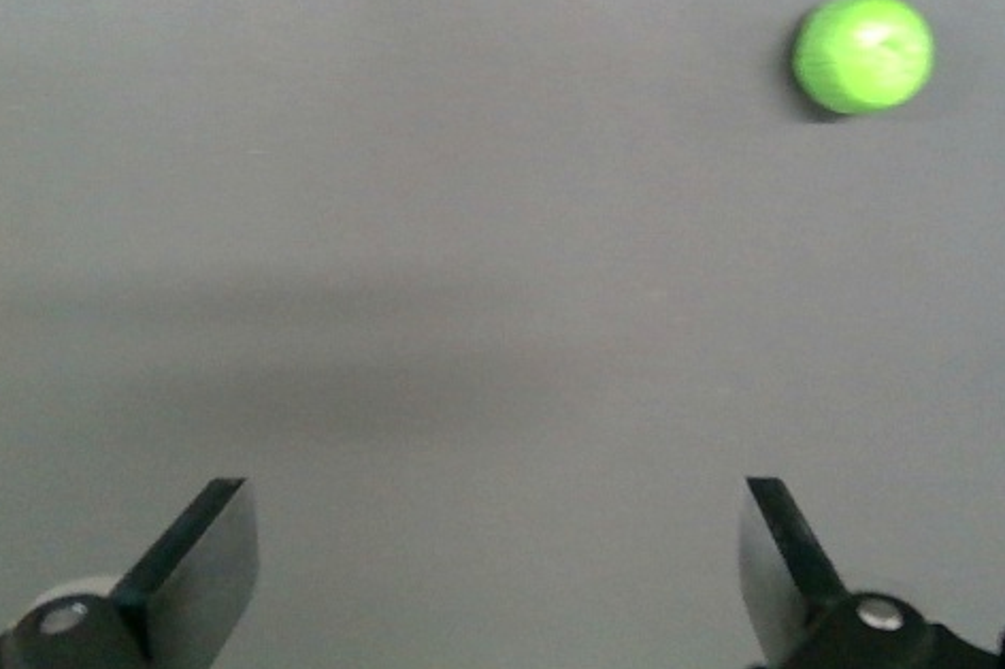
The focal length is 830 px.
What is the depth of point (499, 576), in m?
0.62
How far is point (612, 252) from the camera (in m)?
0.57
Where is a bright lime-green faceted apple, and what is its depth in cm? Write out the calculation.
Position in the image: (863, 47)
Endpoints: (795, 53), (933, 53)
Span in pixels = 933 − 795 = 138 px
Physical span ≈ 7.9 cm
Distance from the camera = focal length × physical span / span in pixels = 830 × 7.9 / 138 = 47.5 cm
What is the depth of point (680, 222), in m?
0.56
